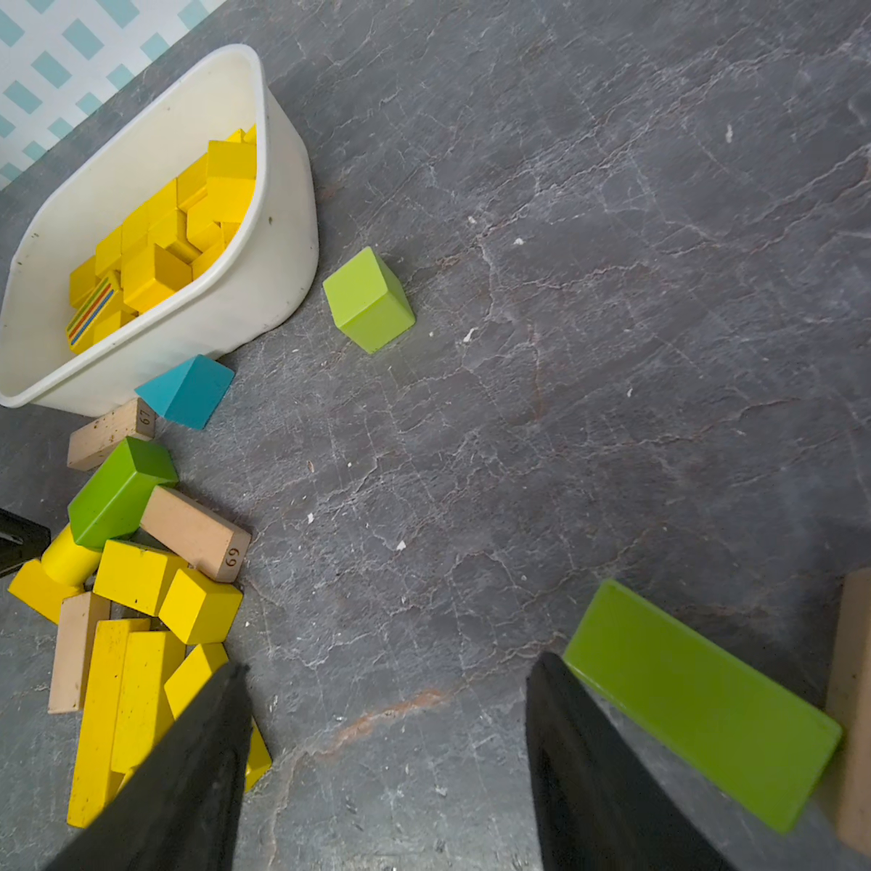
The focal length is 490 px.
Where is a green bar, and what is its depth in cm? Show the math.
Pixel: (699, 717)
Edge pixels: (670, 749), (730, 654)
Size in pixels = sqrt((730 - 670)^2 + (749 - 654)^2) = 112 px
Physical size: about 2.8 cm
Distance = focal length * physical size / size in pixels = 490 * 2.8 / 112 = 12.2 cm
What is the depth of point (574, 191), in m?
0.22
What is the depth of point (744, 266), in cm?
18.0
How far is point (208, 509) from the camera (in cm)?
27.2
